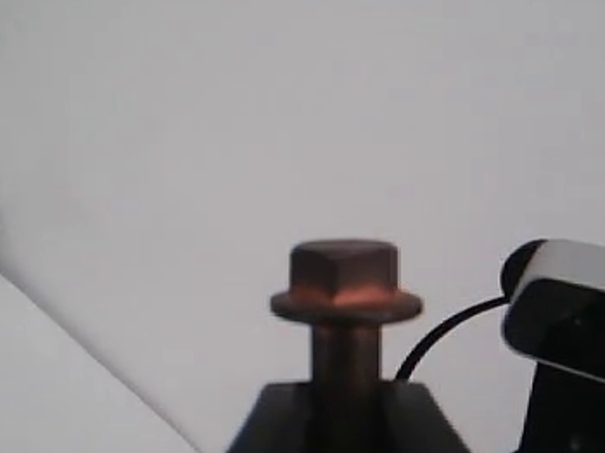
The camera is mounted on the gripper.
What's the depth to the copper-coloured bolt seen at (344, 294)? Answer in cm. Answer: 10.7
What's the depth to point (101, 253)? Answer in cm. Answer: 78.7
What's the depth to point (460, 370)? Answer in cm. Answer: 68.7
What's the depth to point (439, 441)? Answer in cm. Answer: 9.6
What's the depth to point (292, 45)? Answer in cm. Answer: 70.0
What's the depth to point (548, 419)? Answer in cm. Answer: 21.0
